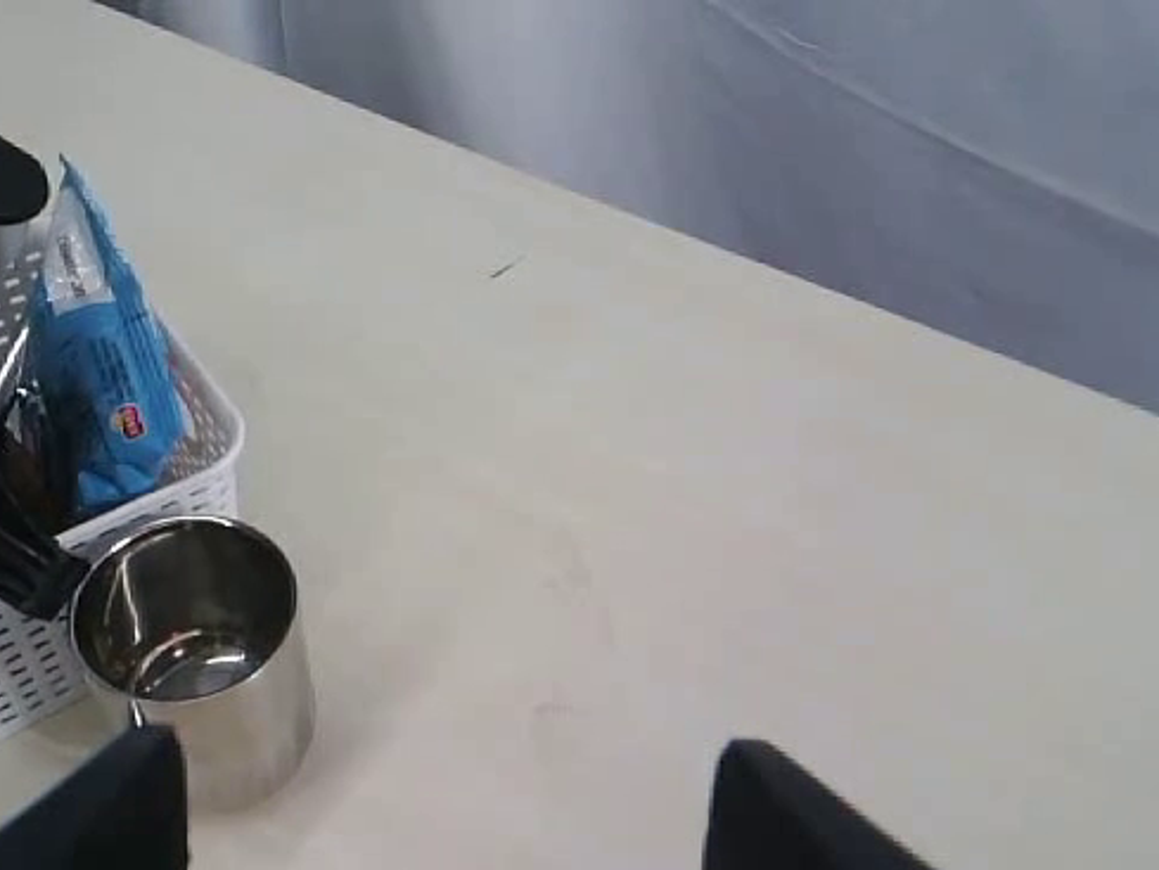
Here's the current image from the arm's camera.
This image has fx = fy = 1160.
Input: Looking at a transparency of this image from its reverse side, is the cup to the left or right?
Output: right
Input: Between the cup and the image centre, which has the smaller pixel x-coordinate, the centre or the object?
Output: the object
